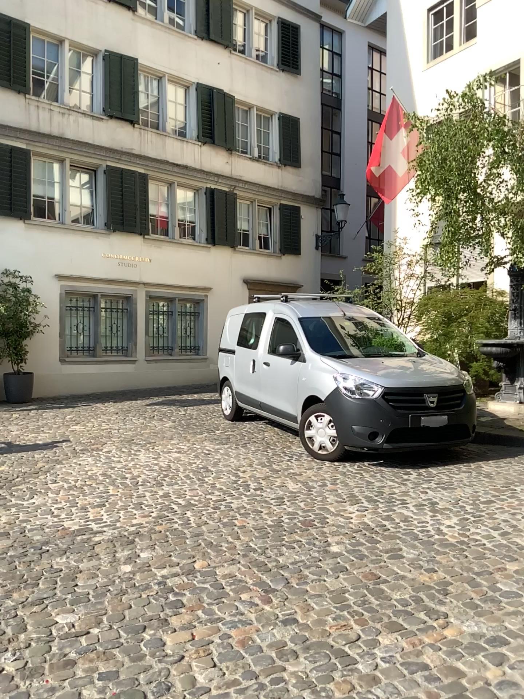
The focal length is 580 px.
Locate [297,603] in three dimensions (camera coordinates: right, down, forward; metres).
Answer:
(0.17, 1.28, 2.91)

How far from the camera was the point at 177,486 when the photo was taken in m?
4.98

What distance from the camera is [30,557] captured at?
11.7ft

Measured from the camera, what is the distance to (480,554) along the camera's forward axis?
3412mm

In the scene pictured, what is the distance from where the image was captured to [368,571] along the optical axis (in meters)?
3.25

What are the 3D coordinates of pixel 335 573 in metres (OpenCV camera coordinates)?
(0.40, 1.26, 3.23)

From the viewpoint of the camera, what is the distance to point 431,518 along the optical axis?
4039 mm

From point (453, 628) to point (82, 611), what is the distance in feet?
5.87

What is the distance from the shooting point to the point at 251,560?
3.45 meters

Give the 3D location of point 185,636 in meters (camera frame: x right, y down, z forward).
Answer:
(-0.35, 1.32, 2.65)

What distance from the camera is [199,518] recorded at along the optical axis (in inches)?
165

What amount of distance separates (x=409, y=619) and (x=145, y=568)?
153 centimetres

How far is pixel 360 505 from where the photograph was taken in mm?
4402

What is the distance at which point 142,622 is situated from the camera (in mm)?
2781
